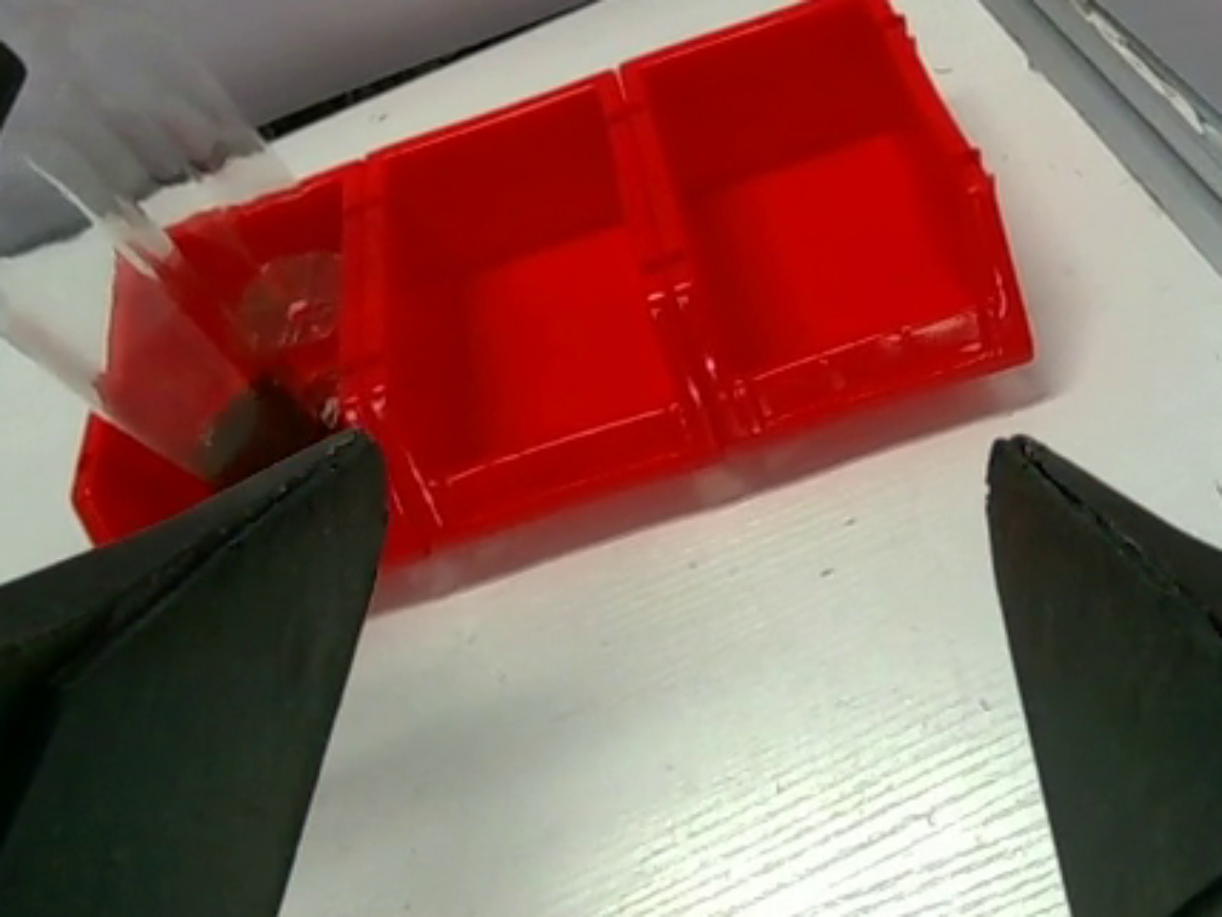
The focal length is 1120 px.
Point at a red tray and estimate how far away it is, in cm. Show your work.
Position in the image: (689, 255)
Endpoints: (338, 378), (976, 161)
Apparent size = sqrt((976 - 338)**2 + (378 - 161)**2) = 674 px
Actual size ~ 25.1 cm
Depth = focal length * actual size / apparent size = 1120 * 25.1 / 674 = 41.7 cm
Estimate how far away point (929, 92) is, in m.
0.432
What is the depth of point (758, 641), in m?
0.399
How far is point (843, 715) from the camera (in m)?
0.376
